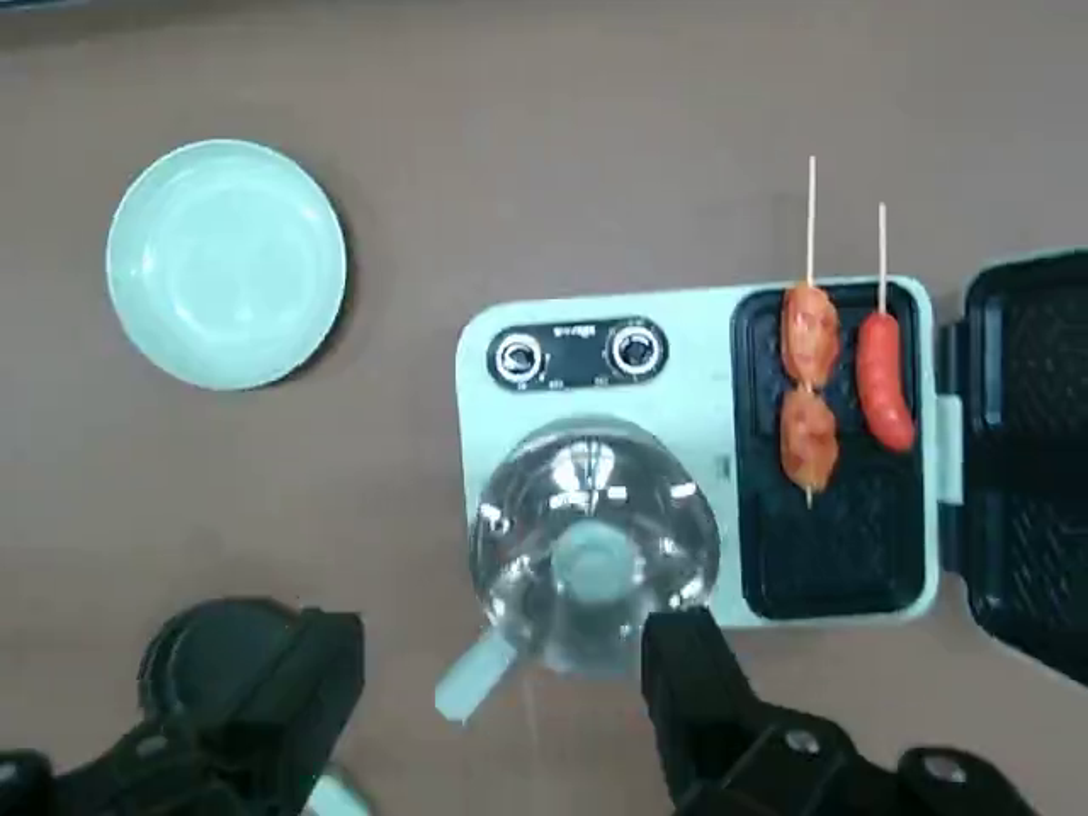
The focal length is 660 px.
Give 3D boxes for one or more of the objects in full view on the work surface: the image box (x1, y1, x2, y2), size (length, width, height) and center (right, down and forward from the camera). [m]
mint green plate: [105, 139, 347, 389], [0.196, 0.195, 0.016], [-0.261, -0.118, 0.545] m

